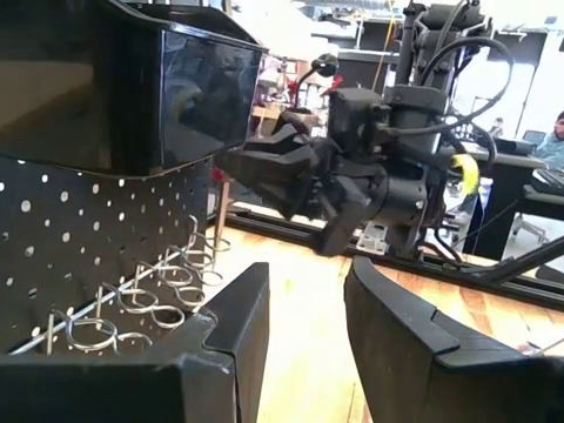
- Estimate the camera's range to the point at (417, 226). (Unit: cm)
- Close to 37.0 centimetres.
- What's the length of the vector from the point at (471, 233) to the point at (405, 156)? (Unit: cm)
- About 88.9 centimetres, straight-line.
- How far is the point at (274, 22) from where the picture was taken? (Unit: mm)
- It's 1954 millimetres away.
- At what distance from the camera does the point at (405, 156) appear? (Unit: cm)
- Close to 35.4 centimetres.
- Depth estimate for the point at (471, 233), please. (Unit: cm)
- Looks like 111.8 centimetres.
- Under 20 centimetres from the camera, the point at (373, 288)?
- Yes.
